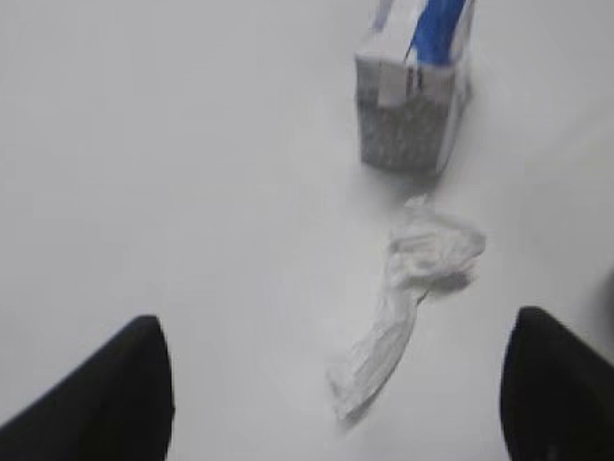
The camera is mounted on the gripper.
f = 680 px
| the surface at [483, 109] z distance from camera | 13.2 inches |
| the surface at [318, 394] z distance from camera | 11.7 inches |
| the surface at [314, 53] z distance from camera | 14.0 inches |
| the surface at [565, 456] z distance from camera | 3.7 inches |
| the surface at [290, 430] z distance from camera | 11.7 inches |
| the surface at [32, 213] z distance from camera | 13.7 inches |
